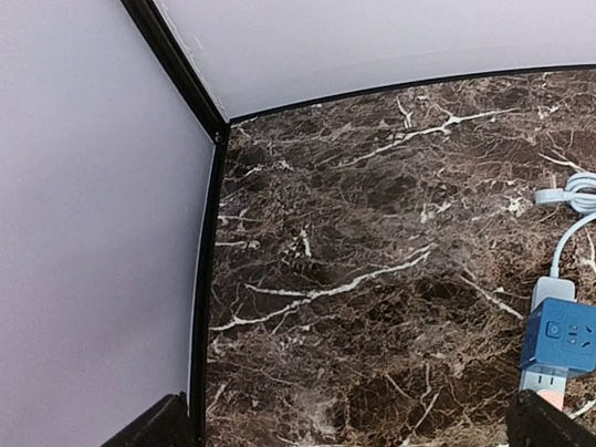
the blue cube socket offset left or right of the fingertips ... right: 19 centimetres
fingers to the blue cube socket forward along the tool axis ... 16 centimetres
